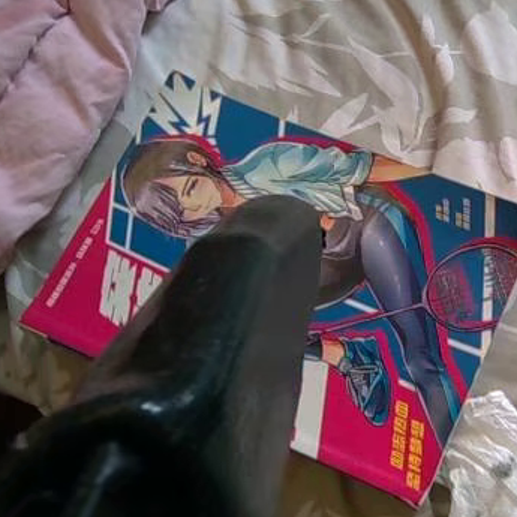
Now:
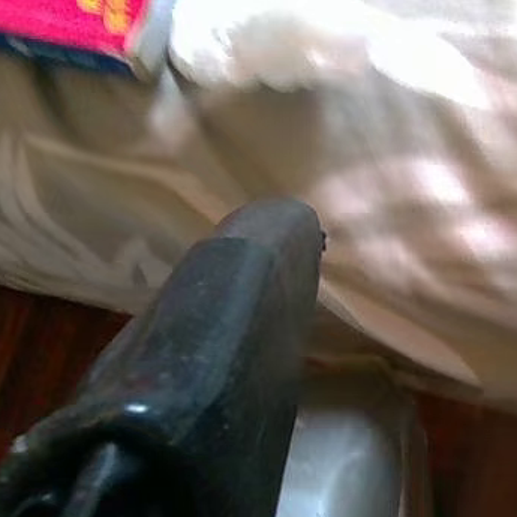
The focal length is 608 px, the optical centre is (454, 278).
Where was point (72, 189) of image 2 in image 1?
out of view
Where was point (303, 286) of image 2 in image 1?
on the gripper
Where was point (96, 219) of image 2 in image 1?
out of view
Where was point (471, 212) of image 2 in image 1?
out of view
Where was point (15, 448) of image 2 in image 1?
on the gripper
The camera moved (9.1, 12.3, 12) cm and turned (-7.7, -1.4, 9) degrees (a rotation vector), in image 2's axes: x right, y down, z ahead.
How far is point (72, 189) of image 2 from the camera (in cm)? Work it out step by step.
Match in image 1: out of view, so can't triangulate
Estimated depth ≈ 19.3 cm
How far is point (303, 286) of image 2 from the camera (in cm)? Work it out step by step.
Match in image 1: it moves with the camera, so can't triangulate
Estimated depth ≈ 8.7 cm
